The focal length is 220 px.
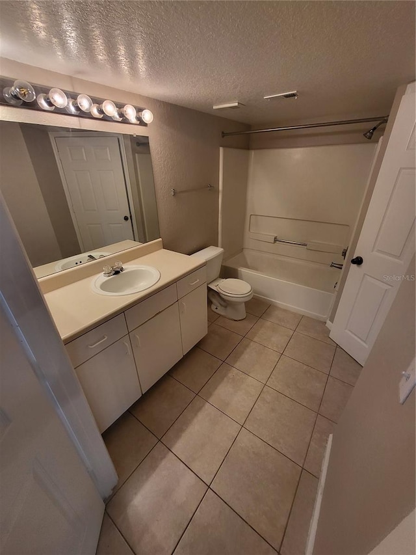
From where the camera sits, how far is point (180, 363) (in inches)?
74.4

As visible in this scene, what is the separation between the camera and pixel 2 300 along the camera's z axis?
1.84ft

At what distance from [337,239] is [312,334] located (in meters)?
1.22

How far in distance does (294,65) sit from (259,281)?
6.37 ft

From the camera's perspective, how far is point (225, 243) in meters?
2.87

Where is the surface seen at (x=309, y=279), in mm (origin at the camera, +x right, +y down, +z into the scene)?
(1343, 26, 2861)

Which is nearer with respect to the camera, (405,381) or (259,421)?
(405,381)

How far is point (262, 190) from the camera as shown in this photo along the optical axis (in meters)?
2.88

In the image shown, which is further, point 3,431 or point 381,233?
point 381,233

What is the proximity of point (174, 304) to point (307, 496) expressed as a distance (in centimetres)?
128

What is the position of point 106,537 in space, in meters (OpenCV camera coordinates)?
(-0.47, 1.19, 1.00)

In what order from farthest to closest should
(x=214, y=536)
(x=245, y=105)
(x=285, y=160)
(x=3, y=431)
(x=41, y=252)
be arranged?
(x=285, y=160) > (x=245, y=105) > (x=41, y=252) > (x=214, y=536) > (x=3, y=431)

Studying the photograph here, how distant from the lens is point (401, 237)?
1437mm

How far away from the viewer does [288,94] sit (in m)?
1.49

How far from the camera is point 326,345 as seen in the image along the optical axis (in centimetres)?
206

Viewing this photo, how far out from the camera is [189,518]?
3.46 feet

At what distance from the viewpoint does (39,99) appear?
3.65ft

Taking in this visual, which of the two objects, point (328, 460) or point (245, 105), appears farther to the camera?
point (245, 105)

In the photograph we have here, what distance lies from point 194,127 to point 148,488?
8.72ft

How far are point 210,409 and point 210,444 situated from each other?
0.21 meters

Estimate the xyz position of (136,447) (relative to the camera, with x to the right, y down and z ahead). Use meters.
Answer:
(-0.44, 1.04, 1.33)

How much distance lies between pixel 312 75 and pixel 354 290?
1.51 metres

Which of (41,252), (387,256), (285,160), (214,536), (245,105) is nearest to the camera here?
(214,536)
